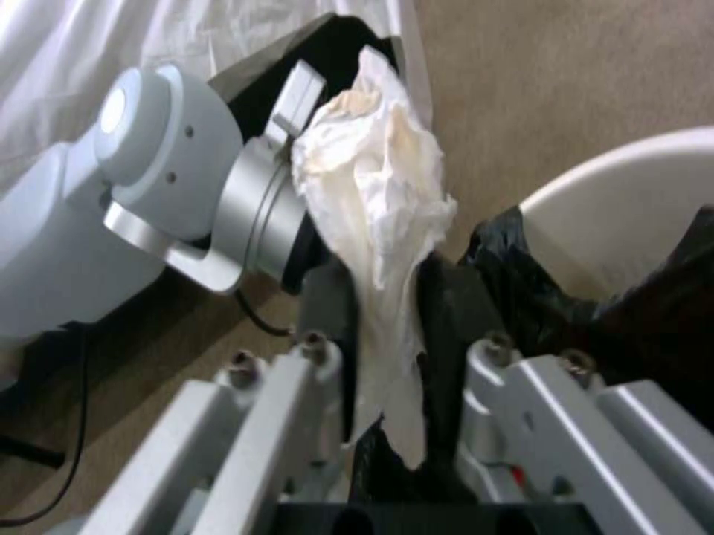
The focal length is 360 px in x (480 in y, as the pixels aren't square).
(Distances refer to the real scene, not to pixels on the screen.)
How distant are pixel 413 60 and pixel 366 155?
612 millimetres

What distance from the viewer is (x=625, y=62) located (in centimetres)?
73.8

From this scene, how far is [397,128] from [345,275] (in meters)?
0.04

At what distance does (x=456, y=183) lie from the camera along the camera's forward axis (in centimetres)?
76.9

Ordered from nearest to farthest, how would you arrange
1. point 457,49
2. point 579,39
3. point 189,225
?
point 189,225 → point 579,39 → point 457,49

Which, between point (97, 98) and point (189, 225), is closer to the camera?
point (189, 225)

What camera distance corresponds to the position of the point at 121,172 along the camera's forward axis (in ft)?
0.76

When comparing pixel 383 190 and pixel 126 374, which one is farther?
pixel 126 374

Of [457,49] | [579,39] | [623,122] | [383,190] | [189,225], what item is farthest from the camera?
[457,49]

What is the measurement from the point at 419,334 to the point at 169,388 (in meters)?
0.88

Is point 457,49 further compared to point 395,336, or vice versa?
point 457,49

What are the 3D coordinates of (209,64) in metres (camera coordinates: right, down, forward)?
(-0.211, -0.219, 0.517)

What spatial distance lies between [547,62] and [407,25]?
41.8 cm

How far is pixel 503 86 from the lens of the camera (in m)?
0.84

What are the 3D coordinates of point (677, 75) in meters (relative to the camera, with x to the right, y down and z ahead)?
(0.605, -0.272, 0.679)

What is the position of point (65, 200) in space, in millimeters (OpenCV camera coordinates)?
(-209, -36, 258)

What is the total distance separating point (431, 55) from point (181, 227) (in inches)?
36.35

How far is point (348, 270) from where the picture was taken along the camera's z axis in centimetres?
11.0

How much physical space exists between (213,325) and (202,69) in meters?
0.50

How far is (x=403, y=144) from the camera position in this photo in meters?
0.11

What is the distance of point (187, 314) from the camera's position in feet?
3.07

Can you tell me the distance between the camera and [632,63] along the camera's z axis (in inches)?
28.74

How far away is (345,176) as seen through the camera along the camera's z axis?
0.363 ft
